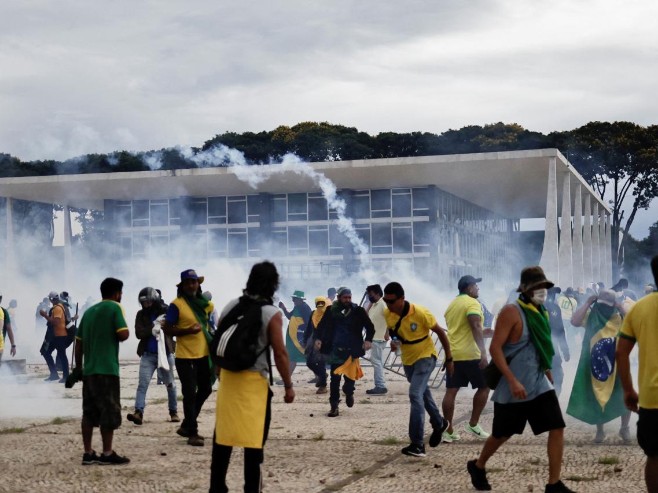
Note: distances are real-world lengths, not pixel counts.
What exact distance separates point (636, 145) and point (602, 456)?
168 ft

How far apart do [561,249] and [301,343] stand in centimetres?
2555

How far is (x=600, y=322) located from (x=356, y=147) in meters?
52.0

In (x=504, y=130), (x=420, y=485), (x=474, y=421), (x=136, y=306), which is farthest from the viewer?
(x=504, y=130)

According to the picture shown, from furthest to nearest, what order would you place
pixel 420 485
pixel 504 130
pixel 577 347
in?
pixel 504 130 > pixel 577 347 > pixel 420 485

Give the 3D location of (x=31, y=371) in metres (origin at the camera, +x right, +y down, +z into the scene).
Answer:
(-6.35, 2.68, 18.22)

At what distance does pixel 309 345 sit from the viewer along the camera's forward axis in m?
13.4

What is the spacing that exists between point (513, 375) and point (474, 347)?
9.00 feet

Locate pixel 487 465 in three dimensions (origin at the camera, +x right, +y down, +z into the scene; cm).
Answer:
(128, 178, 693)

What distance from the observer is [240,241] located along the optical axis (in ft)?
130

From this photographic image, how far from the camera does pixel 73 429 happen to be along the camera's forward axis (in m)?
9.42

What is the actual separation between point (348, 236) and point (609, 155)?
24.6 metres

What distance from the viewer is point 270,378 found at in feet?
17.3

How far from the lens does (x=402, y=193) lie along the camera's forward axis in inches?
1524

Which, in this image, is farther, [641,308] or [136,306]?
[136,306]

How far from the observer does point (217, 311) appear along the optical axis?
28278mm

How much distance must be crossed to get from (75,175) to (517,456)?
34.5m

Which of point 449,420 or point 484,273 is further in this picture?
point 484,273

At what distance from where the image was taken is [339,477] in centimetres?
661

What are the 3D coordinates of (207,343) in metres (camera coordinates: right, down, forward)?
(-1.20, 0.96, 8.43)

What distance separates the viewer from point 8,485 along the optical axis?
6.45m

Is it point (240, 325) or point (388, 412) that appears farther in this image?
point (388, 412)

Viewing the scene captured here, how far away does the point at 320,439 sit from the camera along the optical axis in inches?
334
